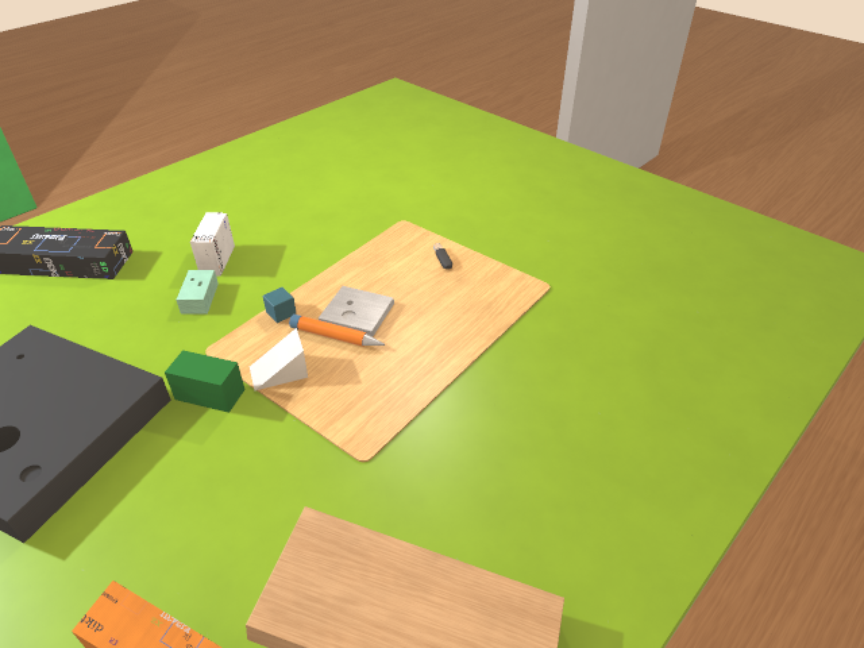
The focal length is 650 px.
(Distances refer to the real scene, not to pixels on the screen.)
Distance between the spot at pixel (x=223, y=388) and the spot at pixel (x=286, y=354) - 0.084 meters
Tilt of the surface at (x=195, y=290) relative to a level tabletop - 2 degrees
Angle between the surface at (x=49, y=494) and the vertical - 1 degree
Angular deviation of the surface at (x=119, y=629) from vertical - 67 degrees
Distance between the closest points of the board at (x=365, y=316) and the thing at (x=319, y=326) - 0.006 meters
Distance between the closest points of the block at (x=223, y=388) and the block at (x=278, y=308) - 0.116 meters
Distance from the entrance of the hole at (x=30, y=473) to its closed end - 0.004 meters
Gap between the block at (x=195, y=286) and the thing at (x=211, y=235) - 0.017 meters
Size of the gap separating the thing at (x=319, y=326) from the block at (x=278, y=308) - 0.013 meters
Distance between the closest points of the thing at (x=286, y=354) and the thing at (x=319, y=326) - 0.035 meters
